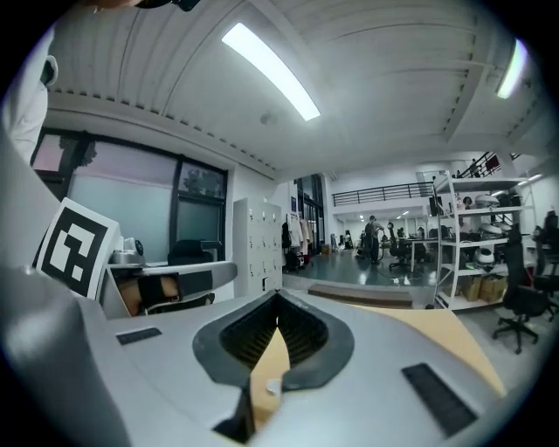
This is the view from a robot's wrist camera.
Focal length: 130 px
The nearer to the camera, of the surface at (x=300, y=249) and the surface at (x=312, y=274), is the surface at (x=312, y=274).
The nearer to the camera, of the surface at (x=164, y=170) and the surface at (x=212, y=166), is the surface at (x=164, y=170).
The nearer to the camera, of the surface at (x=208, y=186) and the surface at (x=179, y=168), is the surface at (x=179, y=168).
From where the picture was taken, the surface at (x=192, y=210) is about 1.9 meters away.
